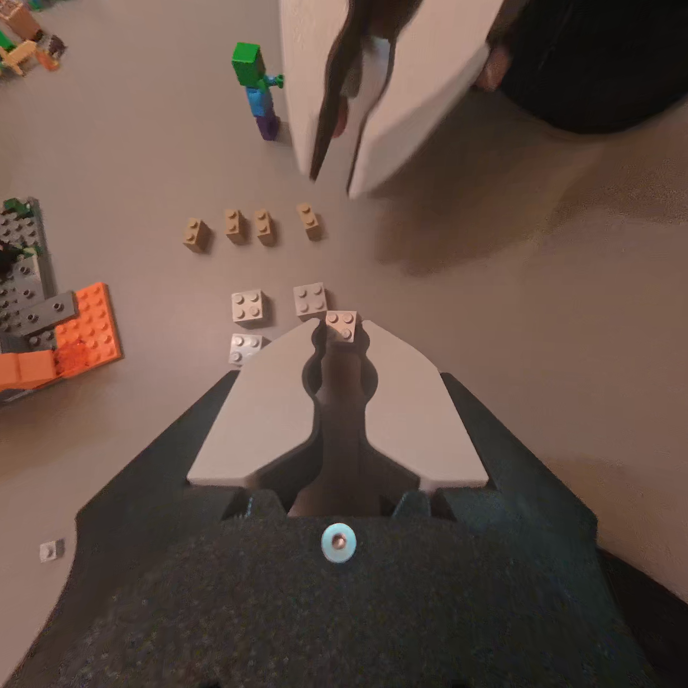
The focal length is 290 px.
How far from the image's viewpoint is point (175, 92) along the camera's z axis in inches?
7.81

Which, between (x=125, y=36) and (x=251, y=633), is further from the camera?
(x=125, y=36)

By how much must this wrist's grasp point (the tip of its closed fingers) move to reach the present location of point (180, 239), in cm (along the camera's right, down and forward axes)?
(-9.8, -5.4, 3.1)

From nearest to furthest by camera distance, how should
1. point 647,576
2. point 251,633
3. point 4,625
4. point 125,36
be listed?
point 251,633 < point 647,576 < point 4,625 < point 125,36

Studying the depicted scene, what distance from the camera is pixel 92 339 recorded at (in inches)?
6.33

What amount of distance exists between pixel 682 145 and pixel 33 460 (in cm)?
38.9

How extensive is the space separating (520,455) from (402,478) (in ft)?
0.10

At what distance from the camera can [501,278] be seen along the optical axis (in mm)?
152

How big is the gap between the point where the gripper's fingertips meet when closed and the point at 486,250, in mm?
89

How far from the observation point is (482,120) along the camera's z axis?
172 millimetres

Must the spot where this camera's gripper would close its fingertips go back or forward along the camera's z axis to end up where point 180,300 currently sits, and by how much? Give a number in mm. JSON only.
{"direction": "forward", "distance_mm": 23}

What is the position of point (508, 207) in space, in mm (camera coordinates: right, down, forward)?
(91, -75, 159)

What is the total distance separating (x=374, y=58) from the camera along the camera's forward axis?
0.19 metres

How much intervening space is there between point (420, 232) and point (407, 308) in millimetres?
45

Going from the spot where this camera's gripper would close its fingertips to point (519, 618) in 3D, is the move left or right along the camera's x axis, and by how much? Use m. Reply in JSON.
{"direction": "right", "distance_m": 0.026}

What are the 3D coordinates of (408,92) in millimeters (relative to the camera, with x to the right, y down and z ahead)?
(20, -79, 90)

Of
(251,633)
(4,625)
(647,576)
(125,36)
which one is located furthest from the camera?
(125,36)

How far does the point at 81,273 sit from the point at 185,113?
0.12 m

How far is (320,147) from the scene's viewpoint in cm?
10.5

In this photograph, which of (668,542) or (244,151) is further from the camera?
(244,151)

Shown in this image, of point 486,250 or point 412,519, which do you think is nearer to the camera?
point 412,519

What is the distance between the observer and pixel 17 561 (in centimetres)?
14.5

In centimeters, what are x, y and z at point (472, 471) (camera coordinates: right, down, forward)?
(2.9, 2.9, 6.5)

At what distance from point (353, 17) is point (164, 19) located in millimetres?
232

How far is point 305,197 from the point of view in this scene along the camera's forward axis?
0.17 m

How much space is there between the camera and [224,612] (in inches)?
1.62

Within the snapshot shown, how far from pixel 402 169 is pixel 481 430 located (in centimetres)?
15.7
